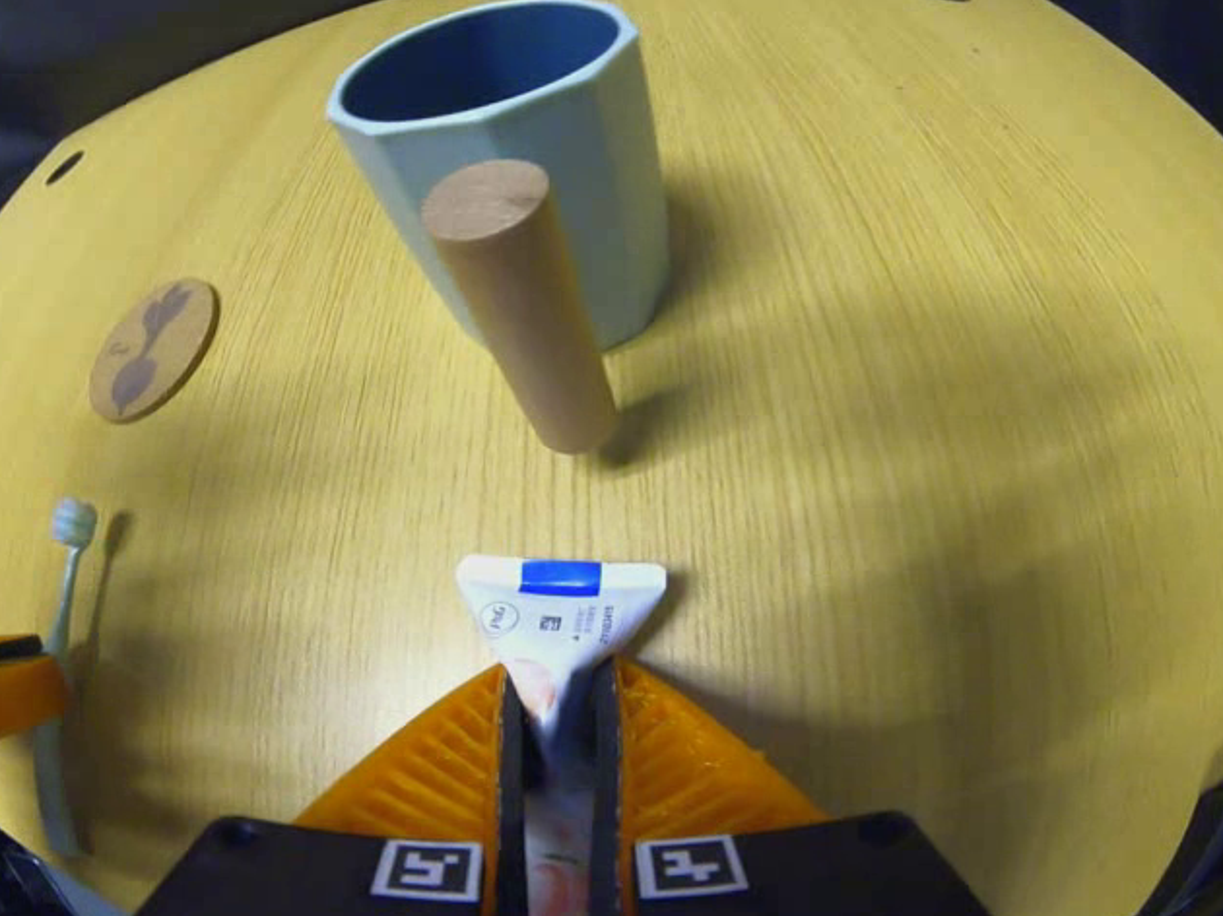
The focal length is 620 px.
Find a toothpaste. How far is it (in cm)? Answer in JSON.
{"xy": [565, 610], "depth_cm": 13.8}
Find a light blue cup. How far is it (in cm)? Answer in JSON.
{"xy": [513, 82], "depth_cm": 15.7}
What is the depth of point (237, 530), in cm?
18.1
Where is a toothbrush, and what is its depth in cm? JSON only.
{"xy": [72, 519], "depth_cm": 17.1}
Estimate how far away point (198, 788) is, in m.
0.136
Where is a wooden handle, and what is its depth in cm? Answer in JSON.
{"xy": [488, 208], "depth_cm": 8.8}
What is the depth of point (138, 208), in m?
0.319
